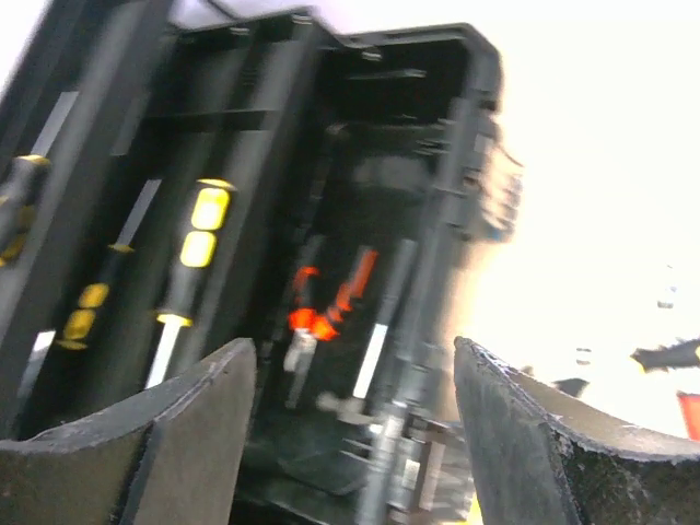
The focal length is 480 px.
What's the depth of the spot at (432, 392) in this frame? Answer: 28.5 cm.
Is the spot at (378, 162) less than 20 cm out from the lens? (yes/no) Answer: No.
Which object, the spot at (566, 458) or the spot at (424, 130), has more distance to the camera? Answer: The spot at (424, 130).
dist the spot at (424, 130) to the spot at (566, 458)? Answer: 43.2 cm.
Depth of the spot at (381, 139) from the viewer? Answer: 48.7 cm.
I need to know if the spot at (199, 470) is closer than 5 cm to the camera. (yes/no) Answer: No.
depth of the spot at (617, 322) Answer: 35.1 cm.
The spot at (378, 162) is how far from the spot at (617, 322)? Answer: 25.9 cm.
